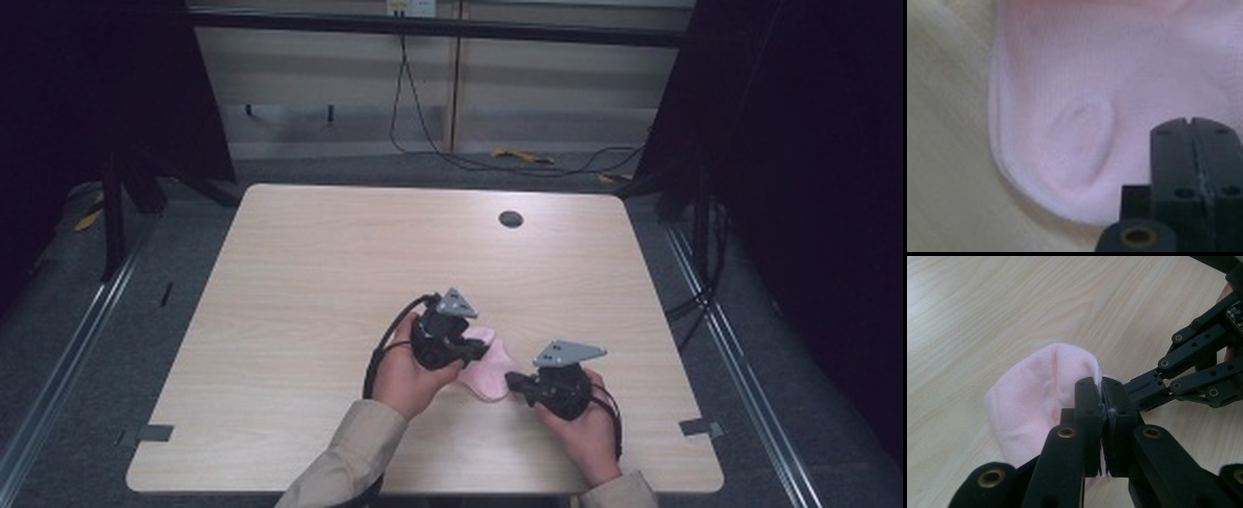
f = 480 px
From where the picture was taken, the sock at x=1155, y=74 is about 11.7 centimeters away.
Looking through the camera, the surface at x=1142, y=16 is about 13.3 centimeters away.
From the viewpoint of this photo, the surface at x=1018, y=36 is 14.1 centimeters away.
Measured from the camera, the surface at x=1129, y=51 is 12.6 centimeters away.
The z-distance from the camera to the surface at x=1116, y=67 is 12.3 centimeters.
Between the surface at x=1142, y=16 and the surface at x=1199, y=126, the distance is 5.4 centimeters.
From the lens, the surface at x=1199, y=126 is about 8.9 centimeters away.
